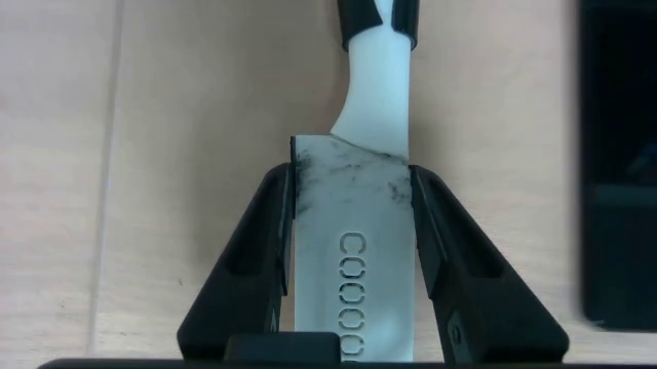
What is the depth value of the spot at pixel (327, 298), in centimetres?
12.0 cm, roughly.

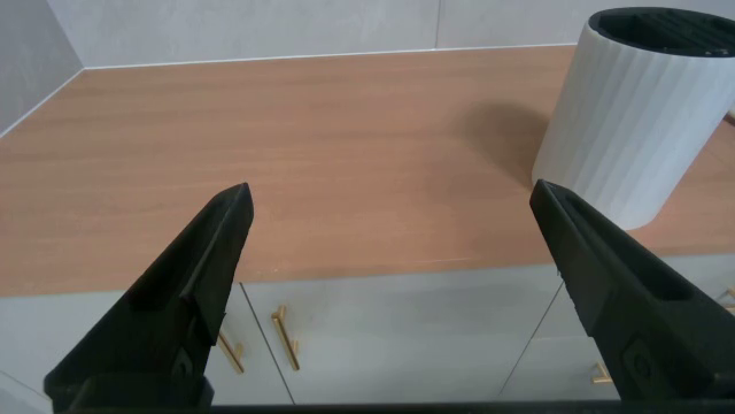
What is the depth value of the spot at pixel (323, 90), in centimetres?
70.1 cm, roughly.

